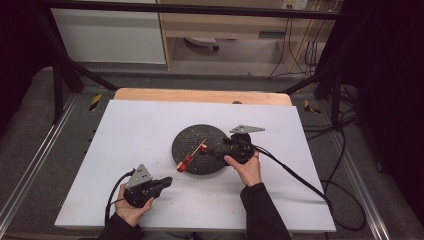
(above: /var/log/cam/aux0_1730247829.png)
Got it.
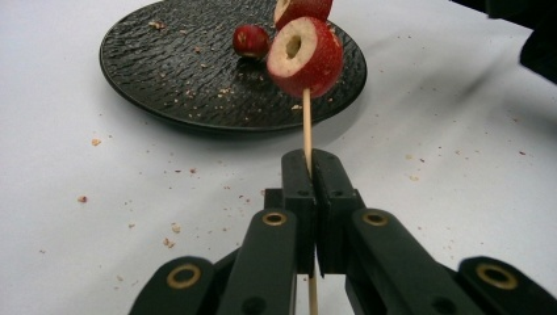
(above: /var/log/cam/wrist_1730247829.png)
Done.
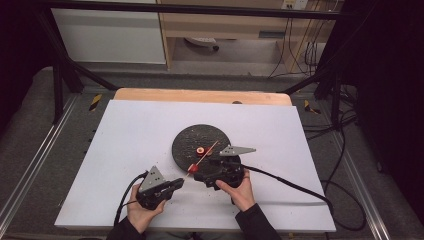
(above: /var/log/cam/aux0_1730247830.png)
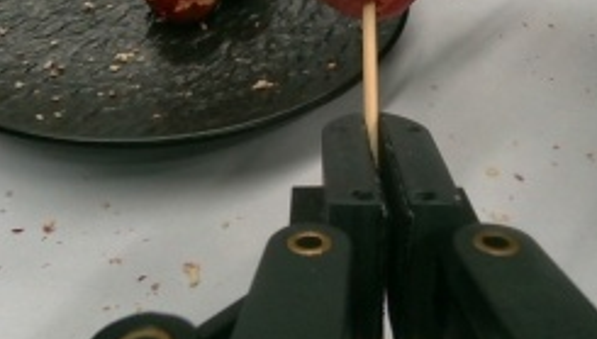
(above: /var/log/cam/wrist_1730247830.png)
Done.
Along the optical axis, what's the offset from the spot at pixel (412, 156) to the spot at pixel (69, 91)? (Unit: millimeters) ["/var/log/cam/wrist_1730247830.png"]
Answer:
about 90 mm
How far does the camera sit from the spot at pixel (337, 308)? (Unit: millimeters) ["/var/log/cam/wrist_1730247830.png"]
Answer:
about 60 mm
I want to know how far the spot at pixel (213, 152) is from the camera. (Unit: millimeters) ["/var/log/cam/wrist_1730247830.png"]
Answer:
about 184 mm
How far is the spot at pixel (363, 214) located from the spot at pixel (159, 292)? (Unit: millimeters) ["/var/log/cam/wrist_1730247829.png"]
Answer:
about 48 mm
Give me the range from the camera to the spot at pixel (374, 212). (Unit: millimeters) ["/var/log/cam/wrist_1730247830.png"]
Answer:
about 77 mm
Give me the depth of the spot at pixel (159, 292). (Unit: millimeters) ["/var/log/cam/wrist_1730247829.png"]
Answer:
about 52 mm
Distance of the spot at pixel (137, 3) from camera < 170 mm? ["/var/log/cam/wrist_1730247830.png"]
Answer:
no
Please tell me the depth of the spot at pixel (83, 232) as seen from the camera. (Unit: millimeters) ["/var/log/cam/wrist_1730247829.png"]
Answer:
about 140 mm
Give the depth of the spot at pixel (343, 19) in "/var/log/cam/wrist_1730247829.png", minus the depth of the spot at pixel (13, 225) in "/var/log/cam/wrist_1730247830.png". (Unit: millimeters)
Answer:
189 mm
